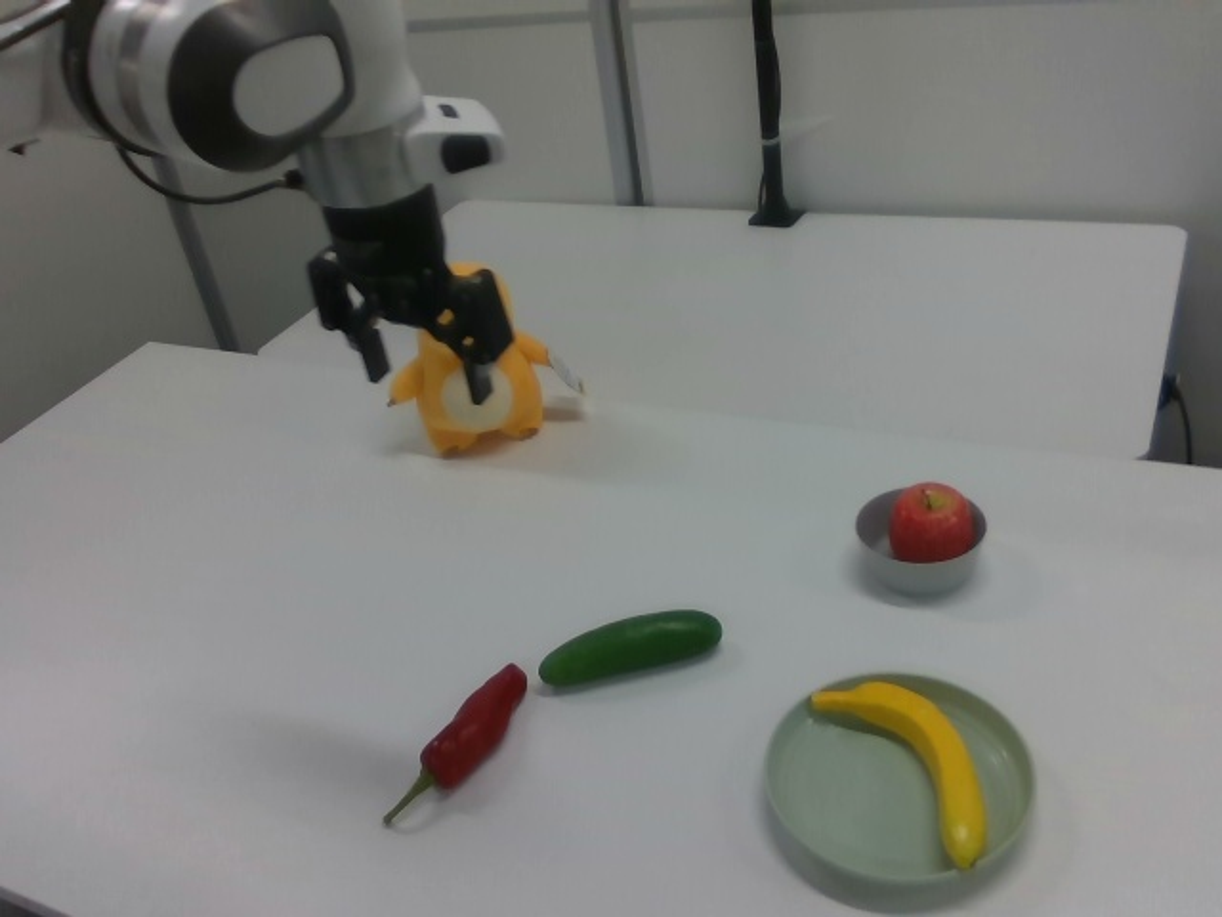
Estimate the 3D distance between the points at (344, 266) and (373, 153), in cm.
9.5
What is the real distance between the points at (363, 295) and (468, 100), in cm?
15.4
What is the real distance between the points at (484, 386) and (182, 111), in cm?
29.3
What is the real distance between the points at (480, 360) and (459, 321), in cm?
3.0
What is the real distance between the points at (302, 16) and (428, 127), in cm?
11.3
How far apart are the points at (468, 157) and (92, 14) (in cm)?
22.5
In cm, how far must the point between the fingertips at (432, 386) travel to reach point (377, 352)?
5.0
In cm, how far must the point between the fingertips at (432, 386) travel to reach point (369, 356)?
5.2
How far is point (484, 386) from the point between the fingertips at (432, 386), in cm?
5.6
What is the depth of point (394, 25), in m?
0.683
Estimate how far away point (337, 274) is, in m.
0.827
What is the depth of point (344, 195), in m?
0.721
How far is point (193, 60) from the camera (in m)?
0.593
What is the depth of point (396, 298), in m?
0.805
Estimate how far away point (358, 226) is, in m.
0.741
